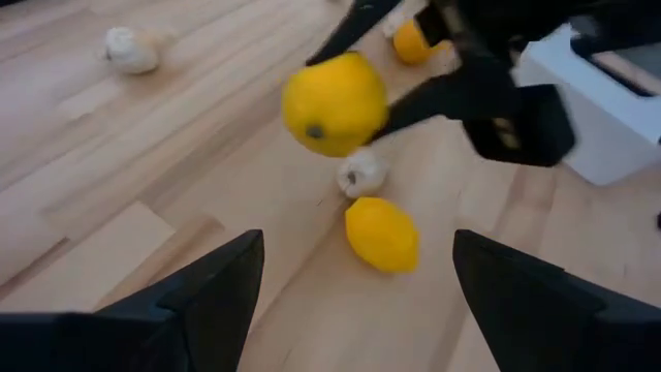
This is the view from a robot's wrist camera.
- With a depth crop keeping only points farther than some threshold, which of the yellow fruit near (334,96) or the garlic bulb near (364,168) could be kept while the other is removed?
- The garlic bulb
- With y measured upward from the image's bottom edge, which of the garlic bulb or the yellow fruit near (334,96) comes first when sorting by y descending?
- The yellow fruit
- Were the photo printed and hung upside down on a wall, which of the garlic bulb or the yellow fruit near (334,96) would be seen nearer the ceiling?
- The garlic bulb
